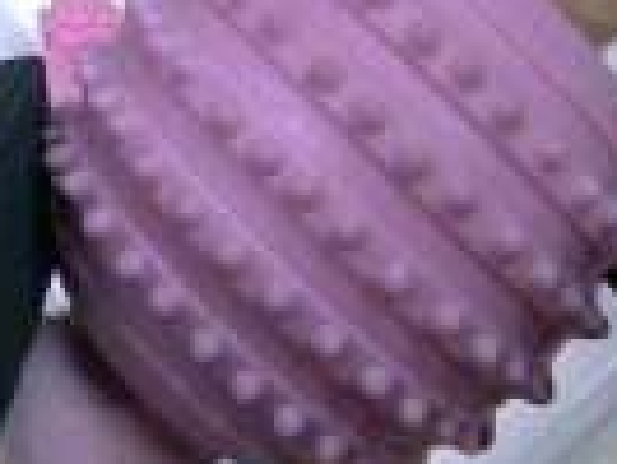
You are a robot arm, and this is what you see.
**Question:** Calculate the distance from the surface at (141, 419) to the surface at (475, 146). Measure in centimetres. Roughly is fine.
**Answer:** 4 centimetres

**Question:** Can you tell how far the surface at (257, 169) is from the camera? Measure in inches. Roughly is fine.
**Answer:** 3 inches

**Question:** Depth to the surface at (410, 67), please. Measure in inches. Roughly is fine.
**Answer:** 3 inches

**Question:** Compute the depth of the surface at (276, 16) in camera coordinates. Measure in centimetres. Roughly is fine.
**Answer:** 8 centimetres

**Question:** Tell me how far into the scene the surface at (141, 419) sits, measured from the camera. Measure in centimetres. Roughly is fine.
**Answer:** 10 centimetres

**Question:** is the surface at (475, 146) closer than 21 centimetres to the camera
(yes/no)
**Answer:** yes

